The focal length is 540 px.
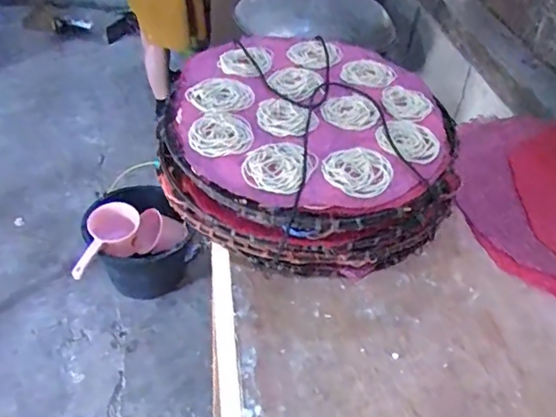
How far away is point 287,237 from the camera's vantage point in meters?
0.55

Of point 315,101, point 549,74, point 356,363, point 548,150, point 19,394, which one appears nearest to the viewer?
point 356,363

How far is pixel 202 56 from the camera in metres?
0.73

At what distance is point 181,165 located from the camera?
0.58m

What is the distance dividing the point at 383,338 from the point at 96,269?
55.50 inches

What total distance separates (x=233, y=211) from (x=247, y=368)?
0.523 feet

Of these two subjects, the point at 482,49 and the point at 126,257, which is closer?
the point at 482,49

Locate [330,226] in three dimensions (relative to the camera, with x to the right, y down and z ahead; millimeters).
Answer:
(54, 19, 548)

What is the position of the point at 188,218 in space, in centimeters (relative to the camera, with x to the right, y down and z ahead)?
(-10.3, 1.1, 63.1)

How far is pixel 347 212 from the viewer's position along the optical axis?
1.786 feet

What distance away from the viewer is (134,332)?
1.72 meters

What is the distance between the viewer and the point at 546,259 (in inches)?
25.49

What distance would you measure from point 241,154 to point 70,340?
1326 millimetres

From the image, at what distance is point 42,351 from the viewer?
5.440 ft

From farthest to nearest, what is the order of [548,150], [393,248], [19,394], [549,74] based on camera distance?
[19,394] > [549,74] > [548,150] > [393,248]

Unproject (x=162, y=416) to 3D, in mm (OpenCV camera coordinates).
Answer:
(-305, 551, 1446)

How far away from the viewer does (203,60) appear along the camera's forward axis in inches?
28.29

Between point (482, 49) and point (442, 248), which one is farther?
point (482, 49)

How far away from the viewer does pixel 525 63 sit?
132.8 centimetres

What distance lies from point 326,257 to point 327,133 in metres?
0.15

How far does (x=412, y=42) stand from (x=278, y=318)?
1354mm

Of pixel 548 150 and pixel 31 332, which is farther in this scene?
pixel 31 332

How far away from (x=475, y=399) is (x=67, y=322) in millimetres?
1462
